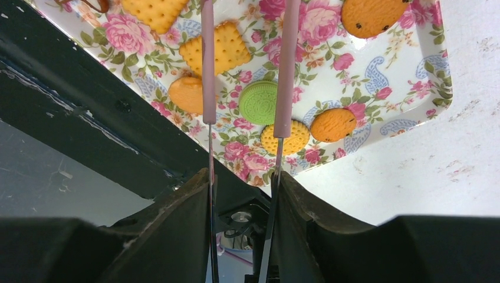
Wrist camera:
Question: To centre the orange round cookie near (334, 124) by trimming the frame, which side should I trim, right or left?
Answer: left

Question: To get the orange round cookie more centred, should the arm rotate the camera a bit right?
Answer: yes

